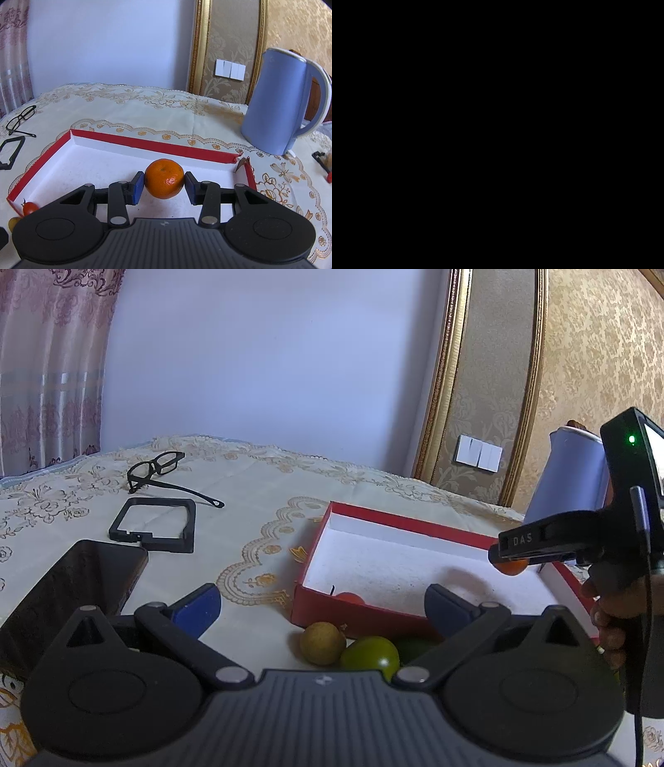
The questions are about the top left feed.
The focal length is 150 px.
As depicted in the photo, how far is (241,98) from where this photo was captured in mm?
805

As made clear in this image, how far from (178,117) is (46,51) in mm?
1092

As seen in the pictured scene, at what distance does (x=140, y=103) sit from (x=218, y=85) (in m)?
0.517

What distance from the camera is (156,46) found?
76.0 centimetres

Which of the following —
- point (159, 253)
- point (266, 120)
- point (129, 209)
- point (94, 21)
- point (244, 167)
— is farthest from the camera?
point (94, 21)

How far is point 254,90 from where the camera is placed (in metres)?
0.310

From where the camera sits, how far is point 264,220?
0.159ft

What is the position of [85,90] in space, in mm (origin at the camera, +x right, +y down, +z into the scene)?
(-326, -199, 559)

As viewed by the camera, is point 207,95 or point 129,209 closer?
point 129,209

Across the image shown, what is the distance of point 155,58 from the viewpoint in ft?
2.615

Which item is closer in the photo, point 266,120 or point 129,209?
point 129,209

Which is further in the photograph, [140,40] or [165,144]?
[140,40]

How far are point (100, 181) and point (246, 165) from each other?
223 millimetres

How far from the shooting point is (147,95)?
0.522m

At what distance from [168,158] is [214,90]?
67.5 centimetres

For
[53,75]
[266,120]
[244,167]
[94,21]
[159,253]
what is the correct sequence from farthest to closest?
[53,75] → [94,21] → [266,120] → [244,167] → [159,253]

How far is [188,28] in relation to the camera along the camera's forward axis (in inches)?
27.22

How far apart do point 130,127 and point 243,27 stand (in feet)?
2.561

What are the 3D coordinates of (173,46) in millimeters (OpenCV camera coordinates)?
(50, -517, 754)

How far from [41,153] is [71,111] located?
7.54 inches

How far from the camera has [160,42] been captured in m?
0.744

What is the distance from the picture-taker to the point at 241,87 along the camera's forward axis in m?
0.770

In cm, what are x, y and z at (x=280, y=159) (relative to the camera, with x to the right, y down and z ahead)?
(26.6, 4.8, 27.9)
